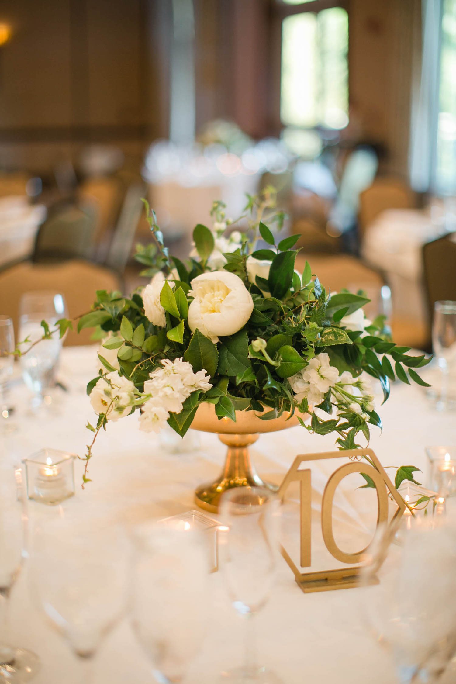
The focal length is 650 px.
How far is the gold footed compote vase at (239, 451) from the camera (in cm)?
104.0
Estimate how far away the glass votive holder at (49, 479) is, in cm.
106.1
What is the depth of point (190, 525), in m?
0.857
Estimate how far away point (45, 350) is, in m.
1.437
